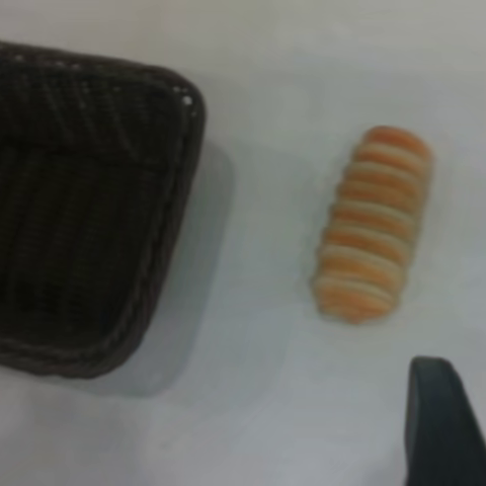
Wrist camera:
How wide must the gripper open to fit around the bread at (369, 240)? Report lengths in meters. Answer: 0.062
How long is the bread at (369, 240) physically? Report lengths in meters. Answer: 0.143
